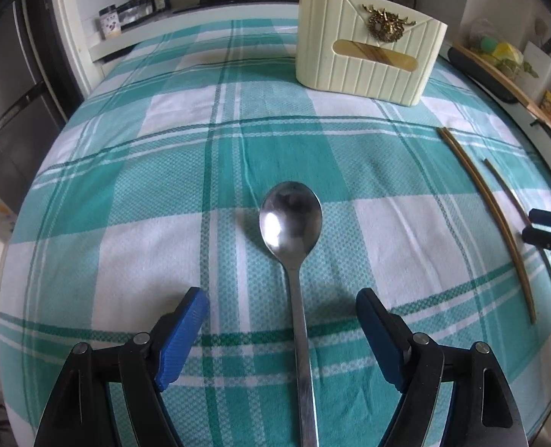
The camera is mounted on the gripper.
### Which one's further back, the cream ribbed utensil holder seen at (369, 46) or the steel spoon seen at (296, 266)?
The cream ribbed utensil holder.

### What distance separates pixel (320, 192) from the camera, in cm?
Approx. 15.5 cm.

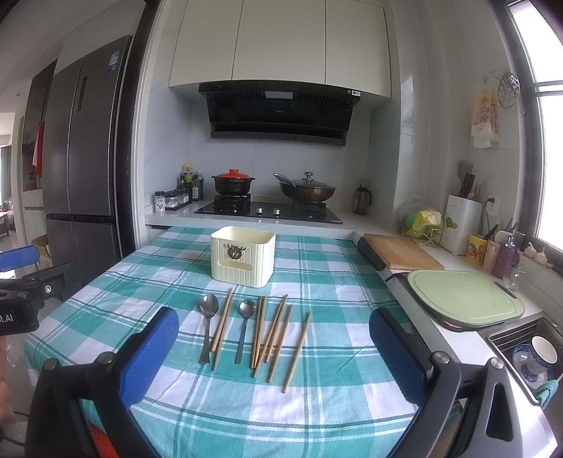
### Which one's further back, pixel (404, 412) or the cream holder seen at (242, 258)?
The cream holder seen at (242, 258).

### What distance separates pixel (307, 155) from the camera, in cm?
Approx. 150.8 cm.

